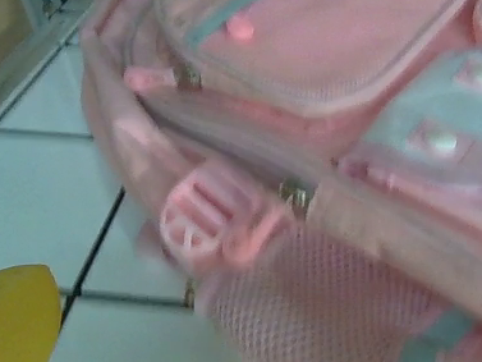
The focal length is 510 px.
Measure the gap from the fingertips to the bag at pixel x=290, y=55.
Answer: 17.5 cm
